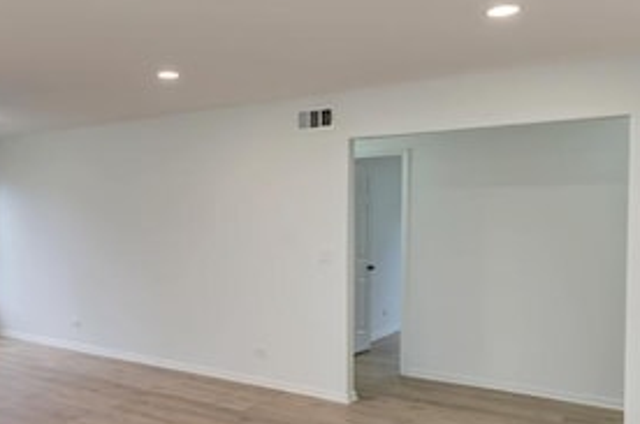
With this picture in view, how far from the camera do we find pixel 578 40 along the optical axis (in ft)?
12.7

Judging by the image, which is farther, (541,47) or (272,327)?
(272,327)

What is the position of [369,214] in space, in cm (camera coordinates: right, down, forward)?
(53, 4, 766)

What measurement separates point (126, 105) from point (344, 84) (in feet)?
6.67

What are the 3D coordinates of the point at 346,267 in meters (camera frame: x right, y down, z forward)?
(0.18, 0.47, 5.19)

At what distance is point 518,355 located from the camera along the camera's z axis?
5.84 metres

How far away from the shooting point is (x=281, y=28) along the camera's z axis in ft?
11.2

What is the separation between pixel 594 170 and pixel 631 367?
6.36 ft

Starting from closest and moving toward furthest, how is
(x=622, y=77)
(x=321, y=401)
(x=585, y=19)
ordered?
(x=585, y=19)
(x=622, y=77)
(x=321, y=401)

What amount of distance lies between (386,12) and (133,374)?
4.26 metres

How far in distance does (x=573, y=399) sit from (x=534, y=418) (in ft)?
2.34

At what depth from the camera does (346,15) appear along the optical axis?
10.6 feet

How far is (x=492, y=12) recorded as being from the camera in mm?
3298

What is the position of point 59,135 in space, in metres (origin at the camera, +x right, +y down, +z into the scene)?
(-3.07, -0.89, 6.90)

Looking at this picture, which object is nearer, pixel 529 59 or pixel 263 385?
pixel 529 59

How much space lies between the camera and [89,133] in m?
6.67

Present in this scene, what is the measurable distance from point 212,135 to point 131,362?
2544mm

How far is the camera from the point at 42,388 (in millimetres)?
5211

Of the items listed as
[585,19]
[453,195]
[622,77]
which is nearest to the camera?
[585,19]

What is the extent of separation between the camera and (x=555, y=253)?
571 cm

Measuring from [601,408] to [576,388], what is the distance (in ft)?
0.86

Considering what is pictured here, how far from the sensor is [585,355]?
5.55m

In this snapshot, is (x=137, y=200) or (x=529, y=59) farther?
(x=137, y=200)
